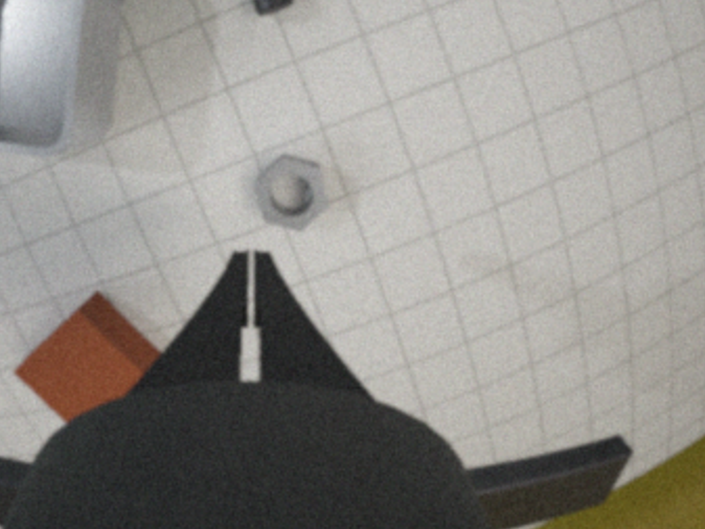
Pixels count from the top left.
distance from camera to the nut at (291, 214) (cm) = 24.4
the bin at (3, 53) camera distance (cm) = 20.6
the surface at (59, 256) observed depth (cm) = 25.3
nearer to lens (the surface at (99, 155) / the surface at (538, 268)) = surface at (99, 155)
